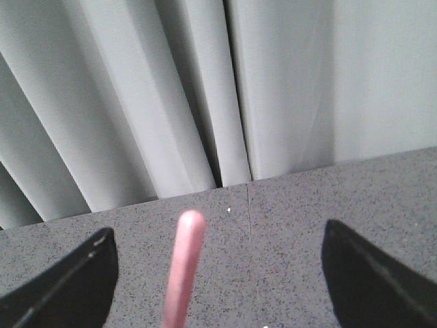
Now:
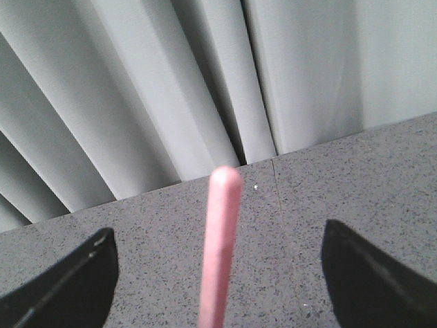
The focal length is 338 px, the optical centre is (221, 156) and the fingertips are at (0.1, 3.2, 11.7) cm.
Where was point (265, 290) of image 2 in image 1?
[228, 311]
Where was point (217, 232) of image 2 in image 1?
[181, 264]
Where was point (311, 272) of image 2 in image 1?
[273, 296]
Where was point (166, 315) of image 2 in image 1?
out of view
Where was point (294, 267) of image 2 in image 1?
[257, 291]
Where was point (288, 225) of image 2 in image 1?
[256, 250]
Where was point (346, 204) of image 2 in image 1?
[310, 233]
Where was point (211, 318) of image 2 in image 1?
out of view
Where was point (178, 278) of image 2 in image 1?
[145, 295]
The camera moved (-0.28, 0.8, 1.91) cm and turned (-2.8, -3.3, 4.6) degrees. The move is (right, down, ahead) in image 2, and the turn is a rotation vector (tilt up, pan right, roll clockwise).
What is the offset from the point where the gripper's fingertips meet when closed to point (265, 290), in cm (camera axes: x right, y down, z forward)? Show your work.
In image 1: (228, 311)
Lens distortion: small
With the camera's turn undone = (228, 311) rotated by (2.8, 3.3, -4.6) degrees = (259, 290)
Disparity in x = 259 - 265 = -6 px, too small to triangulate
Depth by eye ≈ 29.5 cm
Right of the camera = (x - centre x) · depth / focal length = (265 - 221) · 29.5 / 338 = 3.8 cm
Down from the camera = (y - centre y) · depth / focal length = (290 - 156) · 29.5 / 338 = 11.7 cm
From the fingertips = (right, down, depth) - fingertips = (3.8, 11.7, 29.5) - (0.1, 3.2, 11.7) = (3.7, 8.5, 17.8) cm
Would the fingertips close on that exact spot? no
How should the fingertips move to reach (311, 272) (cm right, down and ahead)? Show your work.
In image 1: (273, 296)
Lens distortion: small
With the camera's turn undone = (273, 296) rotated by (2.8, 3.3, -4.6) degrees = (302, 273)
Disparity in x = 302 - 311 = -9 px, too small to triangulate
Depth by eye ≈ 29.4 cm
Right of the camera = (x - centre x) · depth / focal length = (311 - 221) · 29.4 / 338 = 7.8 cm
Down from the camera = (y - centre y) · depth / focal length = (272 - 156) · 29.4 / 338 = 10.1 cm
From the fingertips = (right, down, depth) - fingertips = (7.8, 10.1, 29.4) - (0.1, 3.2, 11.7) = (7.7, 6.9, 17.7) cm
Would the fingertips close on that exact spot? no
